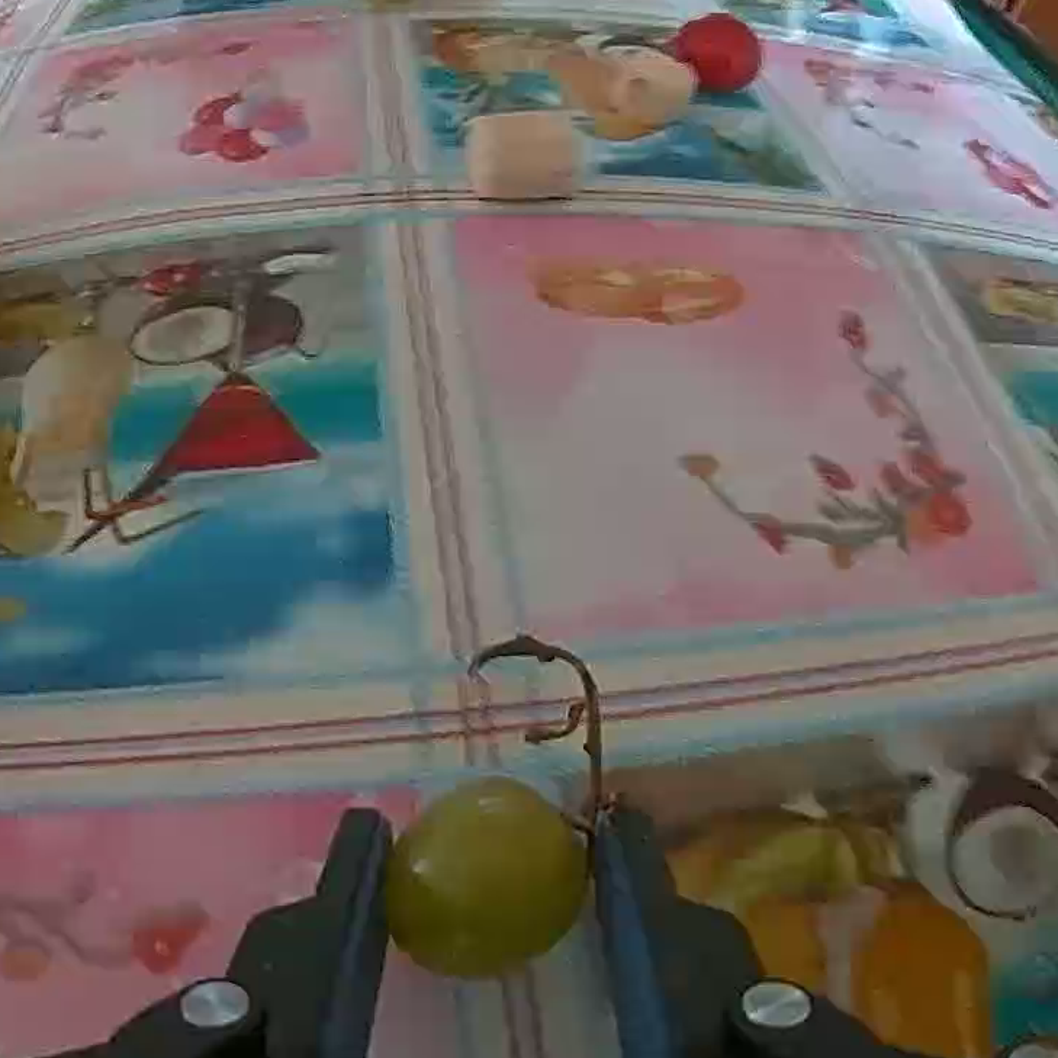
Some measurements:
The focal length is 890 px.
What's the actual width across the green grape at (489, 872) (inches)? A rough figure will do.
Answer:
1 in.
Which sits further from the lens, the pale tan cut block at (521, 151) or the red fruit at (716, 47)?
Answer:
The red fruit.
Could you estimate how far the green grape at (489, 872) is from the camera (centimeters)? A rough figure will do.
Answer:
10 cm.
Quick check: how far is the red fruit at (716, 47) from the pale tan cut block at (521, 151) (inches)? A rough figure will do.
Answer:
5 in.
